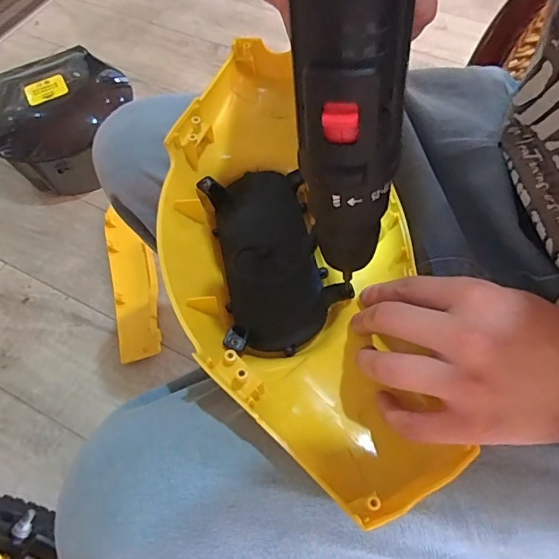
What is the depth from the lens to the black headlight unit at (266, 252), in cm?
35.0
